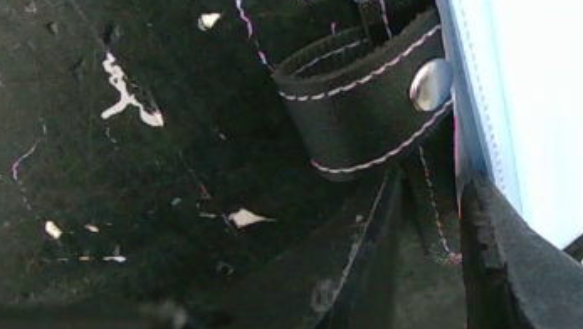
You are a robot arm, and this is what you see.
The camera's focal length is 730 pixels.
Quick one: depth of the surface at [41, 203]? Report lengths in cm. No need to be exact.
14 cm.
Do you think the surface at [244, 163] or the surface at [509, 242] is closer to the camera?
The surface at [509, 242].
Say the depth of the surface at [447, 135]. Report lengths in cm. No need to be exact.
14 cm.
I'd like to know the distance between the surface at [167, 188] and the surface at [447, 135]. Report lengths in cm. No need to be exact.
5 cm.
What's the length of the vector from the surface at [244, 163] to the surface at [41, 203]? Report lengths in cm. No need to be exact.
4 cm.
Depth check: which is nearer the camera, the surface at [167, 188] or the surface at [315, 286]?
The surface at [315, 286].
